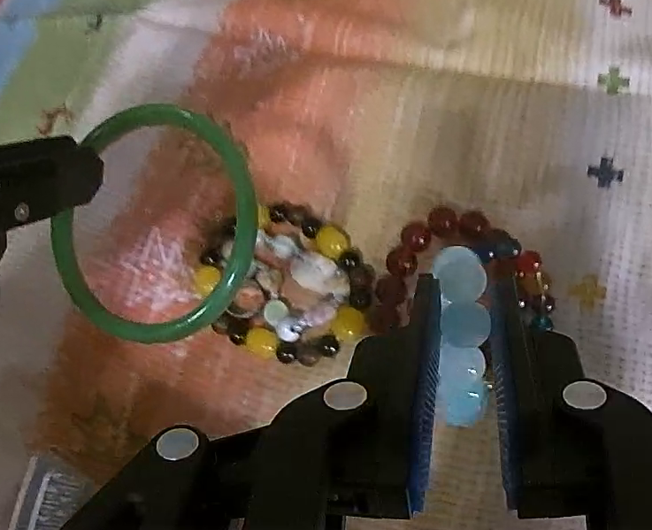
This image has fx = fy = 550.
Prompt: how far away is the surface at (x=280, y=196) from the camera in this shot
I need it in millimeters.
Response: The surface at (x=280, y=196) sits about 255 mm away.

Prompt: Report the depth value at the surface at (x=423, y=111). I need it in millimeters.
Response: It's 250 mm away.

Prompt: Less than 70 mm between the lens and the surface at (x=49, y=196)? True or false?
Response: false

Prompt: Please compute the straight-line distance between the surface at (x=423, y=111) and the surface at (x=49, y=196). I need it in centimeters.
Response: My estimate is 17.6 cm.

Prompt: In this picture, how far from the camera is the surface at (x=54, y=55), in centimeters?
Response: The depth is 34.5 cm.

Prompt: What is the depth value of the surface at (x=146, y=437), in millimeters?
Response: I'd say 232 mm.

